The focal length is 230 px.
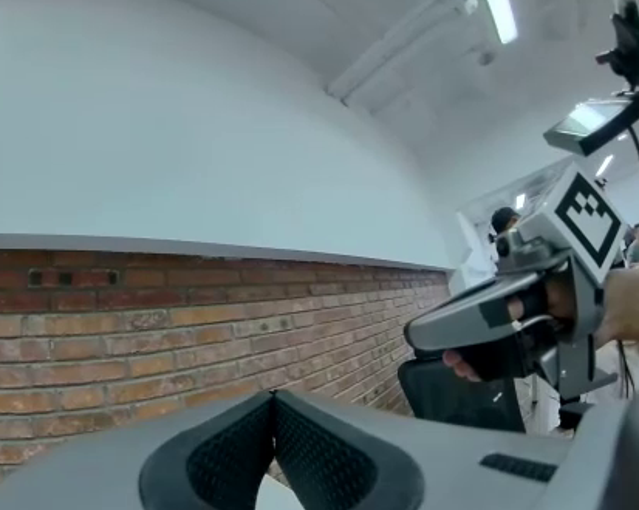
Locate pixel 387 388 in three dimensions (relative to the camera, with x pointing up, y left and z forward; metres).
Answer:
(-0.706, -0.390, 1.141)

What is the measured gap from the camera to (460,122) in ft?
9.103

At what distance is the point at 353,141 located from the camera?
1.593 meters

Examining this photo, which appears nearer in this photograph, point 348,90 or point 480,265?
point 348,90

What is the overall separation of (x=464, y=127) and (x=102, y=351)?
3.877 metres

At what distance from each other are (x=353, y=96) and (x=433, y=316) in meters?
2.146

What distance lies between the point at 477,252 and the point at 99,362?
4.301 m

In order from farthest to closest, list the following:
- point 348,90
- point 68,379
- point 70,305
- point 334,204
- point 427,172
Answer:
point 427,172 > point 348,90 > point 334,204 > point 70,305 > point 68,379

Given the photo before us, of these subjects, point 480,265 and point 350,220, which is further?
point 480,265

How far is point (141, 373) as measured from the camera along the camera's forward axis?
0.419 m

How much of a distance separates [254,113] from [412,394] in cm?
136.9

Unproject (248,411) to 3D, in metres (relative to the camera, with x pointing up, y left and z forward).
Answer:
(-0.067, 0.028, 0.082)

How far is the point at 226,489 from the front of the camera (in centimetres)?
5.9

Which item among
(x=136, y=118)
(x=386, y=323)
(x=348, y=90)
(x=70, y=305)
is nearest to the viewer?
(x=70, y=305)

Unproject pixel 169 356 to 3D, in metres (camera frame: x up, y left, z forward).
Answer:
(-0.259, 0.382, 0.485)

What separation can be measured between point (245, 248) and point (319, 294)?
17.60 inches

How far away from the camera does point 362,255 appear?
3.561ft

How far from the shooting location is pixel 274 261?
868 millimetres

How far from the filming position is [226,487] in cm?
5.9

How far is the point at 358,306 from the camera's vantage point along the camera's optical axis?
46.10 inches

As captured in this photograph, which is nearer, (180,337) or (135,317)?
(135,317)

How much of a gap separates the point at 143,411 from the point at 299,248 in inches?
26.24

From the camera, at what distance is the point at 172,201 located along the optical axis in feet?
1.669
